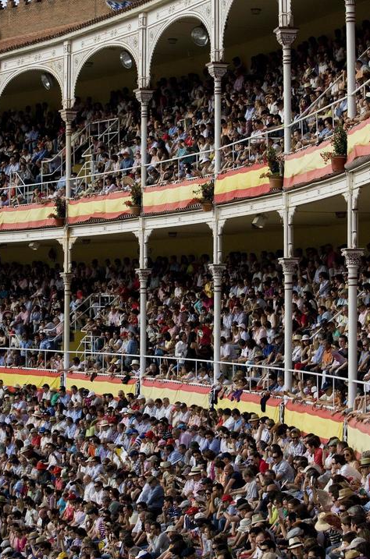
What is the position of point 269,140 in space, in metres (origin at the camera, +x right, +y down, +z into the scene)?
(1.78, -2.91, 24.05)

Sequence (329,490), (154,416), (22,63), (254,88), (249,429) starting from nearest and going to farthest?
(329,490)
(249,429)
(154,416)
(254,88)
(22,63)

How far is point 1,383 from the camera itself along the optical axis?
30.4 metres

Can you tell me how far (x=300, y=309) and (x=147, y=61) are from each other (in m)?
9.78

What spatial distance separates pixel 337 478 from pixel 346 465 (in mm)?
1267

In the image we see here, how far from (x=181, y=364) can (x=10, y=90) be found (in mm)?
17459

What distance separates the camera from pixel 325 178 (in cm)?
2027

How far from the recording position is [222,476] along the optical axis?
629 inches

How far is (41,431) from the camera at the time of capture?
80.8ft

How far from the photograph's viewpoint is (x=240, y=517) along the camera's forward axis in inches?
547

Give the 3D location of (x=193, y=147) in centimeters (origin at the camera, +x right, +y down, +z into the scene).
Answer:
(22, -329, 2858)

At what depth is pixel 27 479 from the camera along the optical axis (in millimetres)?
20322

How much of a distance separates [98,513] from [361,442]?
3.98m

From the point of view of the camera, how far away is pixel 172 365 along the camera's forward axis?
27389 millimetres

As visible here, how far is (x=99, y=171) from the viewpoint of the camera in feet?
112

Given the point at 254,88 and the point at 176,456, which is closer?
the point at 176,456

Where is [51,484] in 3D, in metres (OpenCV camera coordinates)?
(-2.34, 3.60, 20.31)

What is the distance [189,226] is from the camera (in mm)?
29051

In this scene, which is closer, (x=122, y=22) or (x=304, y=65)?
(x=304, y=65)

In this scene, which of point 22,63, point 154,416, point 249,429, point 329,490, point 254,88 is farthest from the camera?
point 22,63

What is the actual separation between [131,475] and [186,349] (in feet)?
28.7

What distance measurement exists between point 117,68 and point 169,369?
12.9 meters

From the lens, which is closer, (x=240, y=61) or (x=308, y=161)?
(x=308, y=161)
